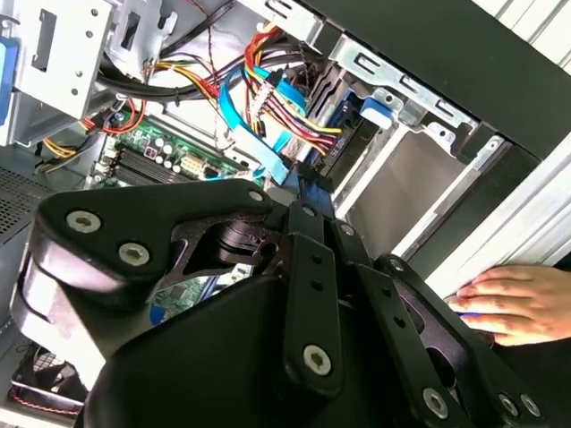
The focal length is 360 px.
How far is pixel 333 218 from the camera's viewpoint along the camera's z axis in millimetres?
144

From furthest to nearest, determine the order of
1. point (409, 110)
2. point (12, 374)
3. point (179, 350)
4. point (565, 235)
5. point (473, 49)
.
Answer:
1. point (565, 235)
2. point (12, 374)
3. point (409, 110)
4. point (473, 49)
5. point (179, 350)

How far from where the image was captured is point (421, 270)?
0.217 m

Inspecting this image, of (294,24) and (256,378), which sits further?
(294,24)

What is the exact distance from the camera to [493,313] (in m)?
0.412

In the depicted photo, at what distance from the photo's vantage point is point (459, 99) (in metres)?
0.167

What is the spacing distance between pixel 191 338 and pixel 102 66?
0.218 m

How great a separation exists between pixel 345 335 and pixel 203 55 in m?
0.302

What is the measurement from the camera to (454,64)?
0.160 metres

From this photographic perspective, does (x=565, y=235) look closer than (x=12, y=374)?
No

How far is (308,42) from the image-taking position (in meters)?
0.161

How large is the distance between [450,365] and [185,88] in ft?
0.862

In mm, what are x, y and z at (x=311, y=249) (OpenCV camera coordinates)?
(7, 10, 97)

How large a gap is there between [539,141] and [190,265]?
178mm

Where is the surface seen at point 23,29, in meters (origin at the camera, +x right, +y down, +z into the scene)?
(-0.124, -0.087, 0.165)

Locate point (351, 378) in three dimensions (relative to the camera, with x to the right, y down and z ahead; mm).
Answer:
(14, 34, 73)

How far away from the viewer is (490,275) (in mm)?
426

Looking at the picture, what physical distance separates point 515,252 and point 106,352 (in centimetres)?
47.4

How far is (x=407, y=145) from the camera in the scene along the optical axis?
31.6 centimetres

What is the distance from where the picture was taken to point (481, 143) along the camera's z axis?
0.182 m

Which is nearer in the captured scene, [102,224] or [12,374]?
[102,224]

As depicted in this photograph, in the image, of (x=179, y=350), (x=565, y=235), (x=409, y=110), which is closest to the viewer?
(x=179, y=350)

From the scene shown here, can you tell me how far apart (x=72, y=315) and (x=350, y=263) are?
7.4 cm
